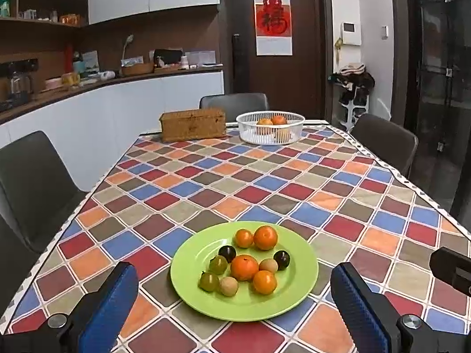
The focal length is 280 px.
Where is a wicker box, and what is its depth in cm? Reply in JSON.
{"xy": [192, 125], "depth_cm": 104.6}
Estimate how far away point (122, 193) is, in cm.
68.8
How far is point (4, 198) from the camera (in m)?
0.778
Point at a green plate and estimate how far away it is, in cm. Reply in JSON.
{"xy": [283, 303], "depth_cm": 33.5}
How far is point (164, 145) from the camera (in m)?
1.033
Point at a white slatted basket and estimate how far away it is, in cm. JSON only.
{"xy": [270, 139], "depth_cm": 94.2}
